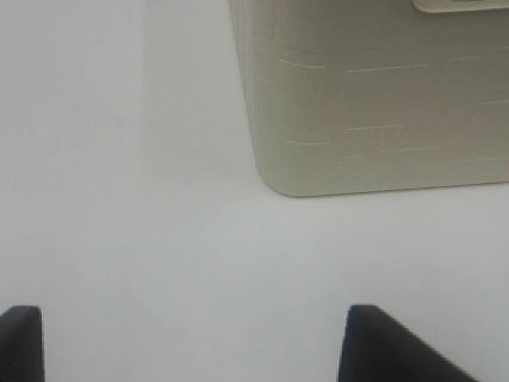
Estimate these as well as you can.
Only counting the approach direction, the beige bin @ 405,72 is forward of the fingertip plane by 248 millimetres.
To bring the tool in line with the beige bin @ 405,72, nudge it right.
